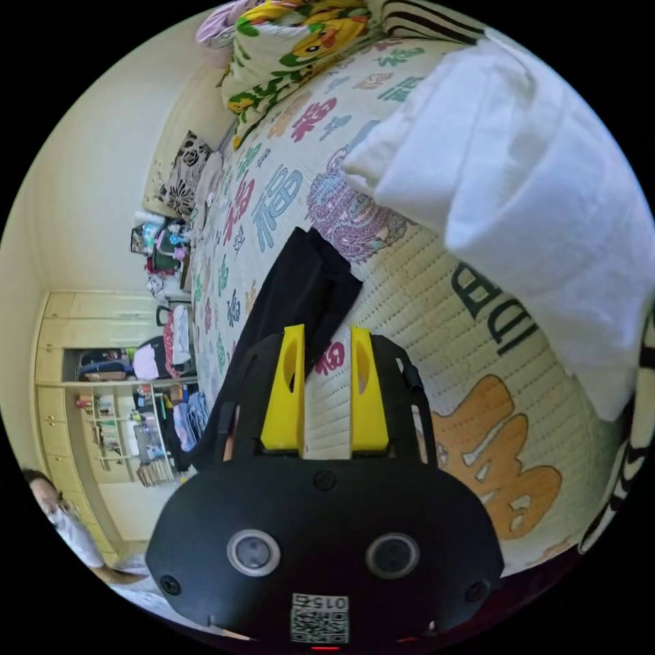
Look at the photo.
<question>For this photo, is the point at (379, 254) or the point at (482, 430) closer to the camera?
a) the point at (482, 430) b) the point at (379, 254)</question>
<answer>a</answer>
<question>What's the distance between the point at (379, 254) and the point at (432, 376)?
a) 7.2 centimeters b) 10.1 centimeters</question>
<answer>b</answer>
<question>Say the depth of the point at (222, 302).
a) 44.5 centimeters b) 9.2 centimeters c) 20.3 centimeters</question>
<answer>a</answer>
